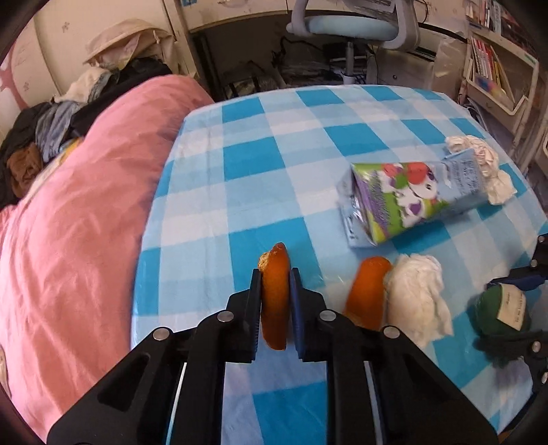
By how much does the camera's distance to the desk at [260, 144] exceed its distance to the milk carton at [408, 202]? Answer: Measured from the camera, the desk at [260, 144] sits behind the milk carton at [408, 202] by 0.116m.
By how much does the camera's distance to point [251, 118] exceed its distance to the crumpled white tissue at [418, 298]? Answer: Measured from the camera, point [251, 118] sits behind the crumpled white tissue at [418, 298] by 0.148m.
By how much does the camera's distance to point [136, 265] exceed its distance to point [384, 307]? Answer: Measured from the camera, point [136, 265] sits behind point [384, 307] by 0.039m.
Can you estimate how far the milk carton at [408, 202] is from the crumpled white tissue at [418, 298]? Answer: distance from the crumpled white tissue at [418, 298] to the milk carton at [408, 202] is roughly 0.055m
